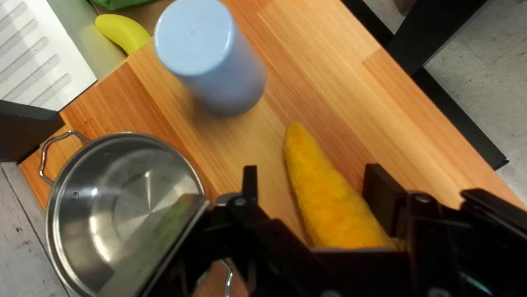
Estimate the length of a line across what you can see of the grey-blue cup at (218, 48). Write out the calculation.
Actual size ≈ 3.8 cm
Edges: (182, 82), (240, 29)
Size in the image = √((240 − 182)² + (82 − 29)²) = 79 px
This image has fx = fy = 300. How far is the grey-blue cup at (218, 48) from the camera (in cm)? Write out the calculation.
Distance = focal length × actual size / size in the image = 300 × 3.8 / 79 = 14.4 cm
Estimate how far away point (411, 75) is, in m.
0.811
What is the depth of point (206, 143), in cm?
20.8
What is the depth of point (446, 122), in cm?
18.7
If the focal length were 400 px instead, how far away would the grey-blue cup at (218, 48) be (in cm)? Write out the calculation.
Distance = focal length × actual size / size in the image = 400 × 3.8 / 79 = 19.2 cm
